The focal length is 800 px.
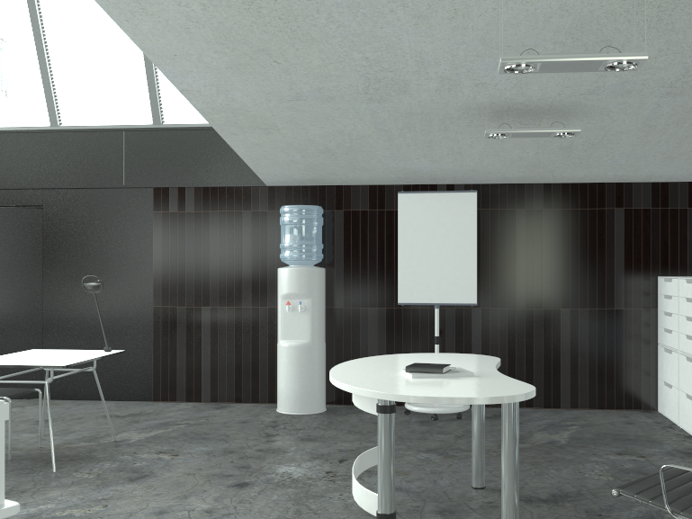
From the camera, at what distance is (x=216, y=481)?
185 inches

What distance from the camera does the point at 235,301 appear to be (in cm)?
731

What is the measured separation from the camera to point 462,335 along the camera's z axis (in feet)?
23.0

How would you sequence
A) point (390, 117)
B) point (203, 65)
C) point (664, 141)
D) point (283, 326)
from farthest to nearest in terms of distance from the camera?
point (283, 326)
point (664, 141)
point (390, 117)
point (203, 65)

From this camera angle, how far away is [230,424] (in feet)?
20.9

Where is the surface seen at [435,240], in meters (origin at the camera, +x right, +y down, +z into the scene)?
(0.75, -0.16, 6.67)

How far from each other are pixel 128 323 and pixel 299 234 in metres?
1.94

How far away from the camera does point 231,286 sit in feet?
24.0

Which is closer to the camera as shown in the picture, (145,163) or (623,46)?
(623,46)

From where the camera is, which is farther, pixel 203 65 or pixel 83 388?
pixel 83 388

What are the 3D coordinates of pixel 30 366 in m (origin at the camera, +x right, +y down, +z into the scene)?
(-1.92, 0.65, 4.92)

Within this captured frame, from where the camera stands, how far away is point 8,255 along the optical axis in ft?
24.9

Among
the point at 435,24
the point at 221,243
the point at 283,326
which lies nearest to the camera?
the point at 435,24

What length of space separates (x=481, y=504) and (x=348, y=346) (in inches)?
122

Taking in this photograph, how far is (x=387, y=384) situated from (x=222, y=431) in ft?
9.73

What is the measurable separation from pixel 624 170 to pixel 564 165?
530mm

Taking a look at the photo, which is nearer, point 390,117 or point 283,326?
point 390,117

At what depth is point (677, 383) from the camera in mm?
6169

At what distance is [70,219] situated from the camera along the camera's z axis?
755 centimetres

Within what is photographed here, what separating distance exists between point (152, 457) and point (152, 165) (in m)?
3.09

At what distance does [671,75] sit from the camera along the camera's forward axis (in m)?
4.54

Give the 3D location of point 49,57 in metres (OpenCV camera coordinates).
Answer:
(-2.71, -1.85, 7.41)

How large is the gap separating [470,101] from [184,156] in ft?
10.7
